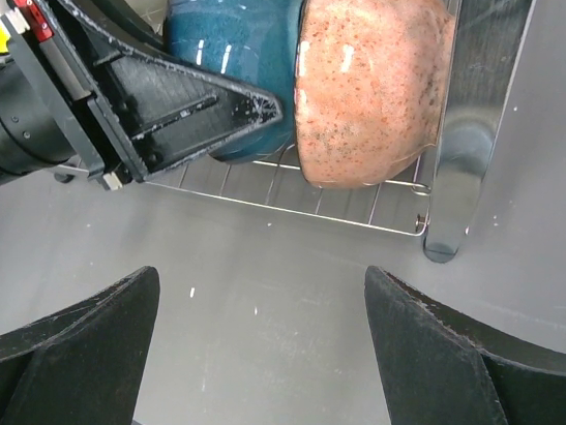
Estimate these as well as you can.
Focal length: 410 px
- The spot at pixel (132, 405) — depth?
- 11.8 centimetres.
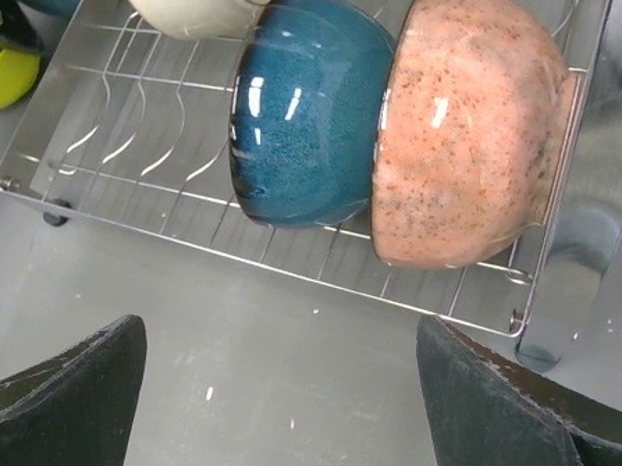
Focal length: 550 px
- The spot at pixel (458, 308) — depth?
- 32.7 centimetres.
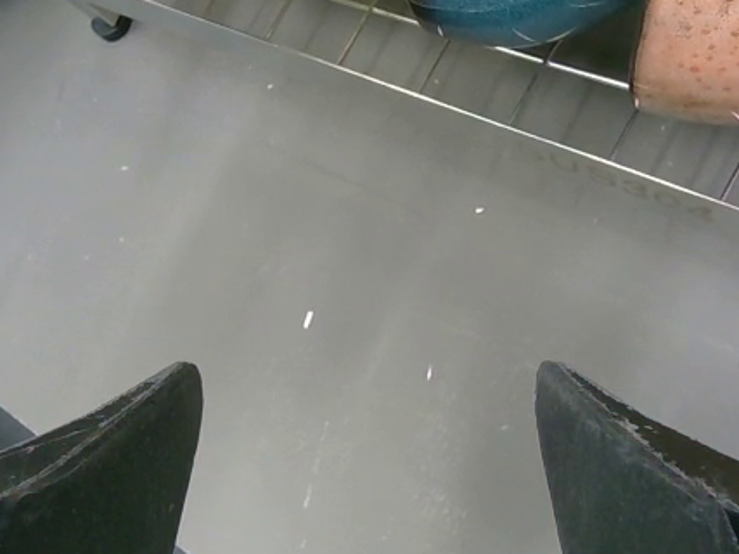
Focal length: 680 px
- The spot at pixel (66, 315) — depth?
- 35.7 centimetres.
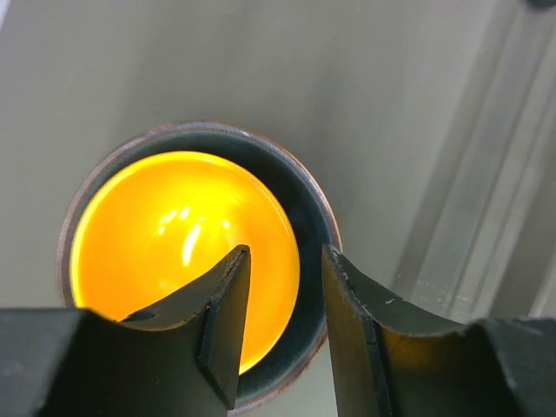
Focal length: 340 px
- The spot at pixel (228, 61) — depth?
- 22.8 centimetres.
